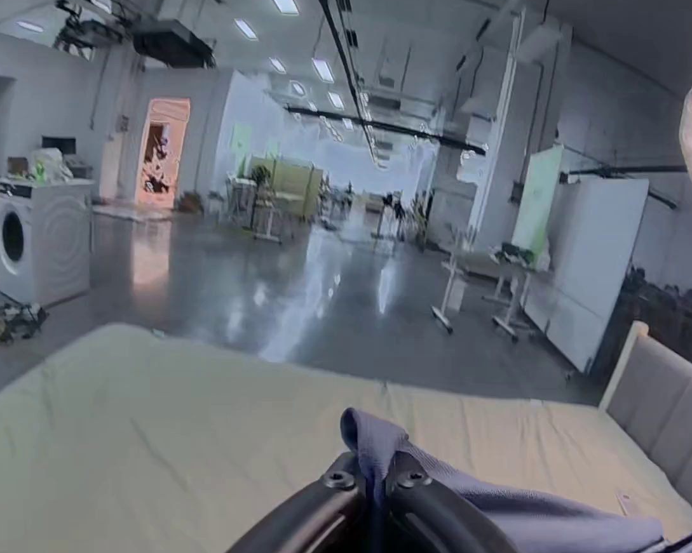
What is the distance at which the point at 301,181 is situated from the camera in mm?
6995

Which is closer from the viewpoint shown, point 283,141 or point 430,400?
point 430,400

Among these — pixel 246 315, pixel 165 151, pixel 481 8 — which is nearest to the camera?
pixel 246 315

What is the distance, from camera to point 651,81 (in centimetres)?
502.6

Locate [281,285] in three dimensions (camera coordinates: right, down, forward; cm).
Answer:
(-67.2, 8.9, 375.2)

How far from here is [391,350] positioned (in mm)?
2680

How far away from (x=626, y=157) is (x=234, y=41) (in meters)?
8.728

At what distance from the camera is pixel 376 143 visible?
285.70 inches

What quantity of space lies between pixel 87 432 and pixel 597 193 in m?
4.015

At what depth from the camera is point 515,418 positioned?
107.2 centimetres

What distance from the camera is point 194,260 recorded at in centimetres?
400.2

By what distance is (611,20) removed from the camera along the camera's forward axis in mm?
3939

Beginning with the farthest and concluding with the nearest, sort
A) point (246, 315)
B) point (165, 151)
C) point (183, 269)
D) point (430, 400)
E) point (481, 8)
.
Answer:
point (165, 151)
point (481, 8)
point (183, 269)
point (246, 315)
point (430, 400)

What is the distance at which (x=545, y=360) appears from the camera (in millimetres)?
2958

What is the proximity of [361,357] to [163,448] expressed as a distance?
6.122ft

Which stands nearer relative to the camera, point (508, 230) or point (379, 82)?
point (508, 230)

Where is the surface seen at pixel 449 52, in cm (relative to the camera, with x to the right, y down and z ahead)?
(213.4, -489.9, 668.9)

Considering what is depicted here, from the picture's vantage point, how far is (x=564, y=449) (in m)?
0.907

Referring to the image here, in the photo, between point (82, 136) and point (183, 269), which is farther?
point (82, 136)

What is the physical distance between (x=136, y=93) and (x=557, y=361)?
28.761 ft

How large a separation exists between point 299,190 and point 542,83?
5.042 metres

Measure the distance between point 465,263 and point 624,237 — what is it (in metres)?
1.481

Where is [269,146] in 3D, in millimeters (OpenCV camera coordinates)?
(-1656, -2760, 7334)
